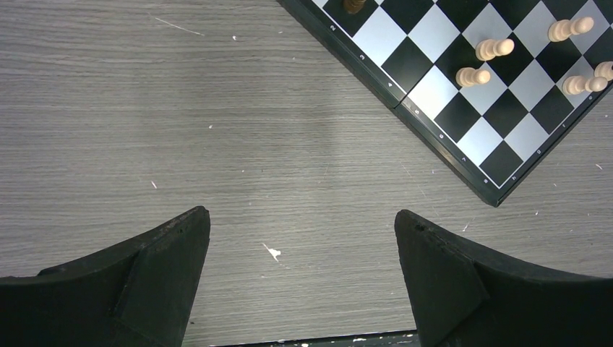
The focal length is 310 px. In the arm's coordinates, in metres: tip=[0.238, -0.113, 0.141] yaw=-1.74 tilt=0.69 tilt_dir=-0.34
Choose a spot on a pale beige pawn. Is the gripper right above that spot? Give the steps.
Pale beige pawn: pixel (567, 28)
Where the gripper would land: (282, 167)
Error right in the image ≈ 0.224 m
Error up in the image ≈ 0.113 m
Image right, in the arm's axes = (cos(yaw), sin(yaw)) = (cos(-1.74), sin(-1.74)) = (-0.168, -0.986)
Image up, in the arm's axes = (-sin(yaw), cos(yaw)) = (0.986, -0.168)
Move = error right × image right + error up × image up = 0.224 × (-0.168, -0.986) + 0.113 × (0.986, -0.168) = (0.074, -0.240) m
Goal = tip + move = (0.238, -0.113) + (0.074, -0.240) = (0.312, -0.353) m
Length of the move = √(0.074² + (-0.240)²) = 0.251 m
Lined up (within 0.02 m)? 0.251 ≥ 0.02, so no
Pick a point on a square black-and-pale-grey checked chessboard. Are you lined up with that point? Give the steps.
Square black-and-pale-grey checked chessboard: pixel (492, 126)
Where the gripper would land: (282, 167)
Error right in the image ≈ 0.182 m
Error up in the image ≈ 0.036 m
Image right, in the arm's axes = (cos(yaw), sin(yaw)) = (cos(-1.74), sin(-1.74)) = (-0.168, -0.986)
Image up, in the arm's axes = (-sin(yaw), cos(yaw)) = (0.986, -0.168)
Move = error right × image right + error up × image up = 0.182 × (-0.168, -0.986) + 0.036 × (0.986, -0.168) = (0.005, -0.185) m
Goal = tip + move = (0.238, -0.113) + (0.005, -0.185) = (0.243, -0.298) m
Length of the move = √(0.005² + (-0.185)²) = 0.185 m
Lined up (within 0.02 m)? 0.185 ≥ 0.02, so no
